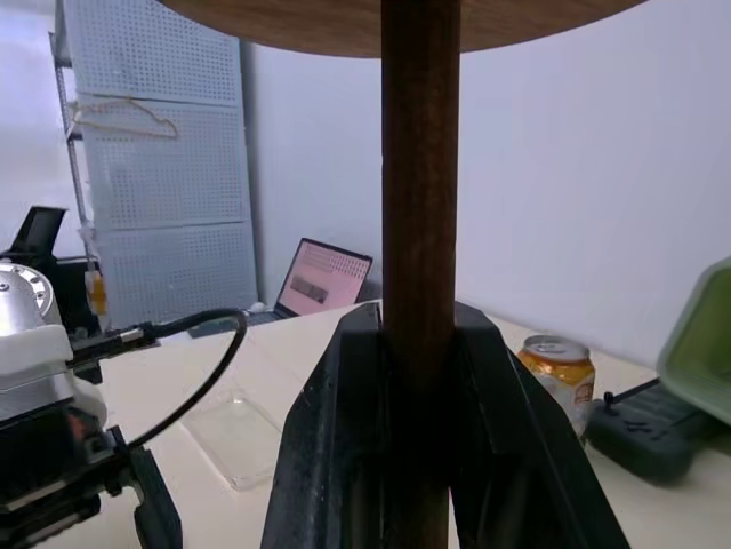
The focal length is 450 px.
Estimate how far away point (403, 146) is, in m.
0.070
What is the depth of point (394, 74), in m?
0.071
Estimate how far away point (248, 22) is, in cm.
10.1
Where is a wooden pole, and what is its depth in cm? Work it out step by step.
Pixel: (419, 29)
Opposite edges: (384, 274), (454, 274)
Size in the image = 454 - 384 = 70 px
Real size: about 1.1 cm
Depth = focal length * real size / size in the image = 450 * 1.1 / 70 = 7.1 cm
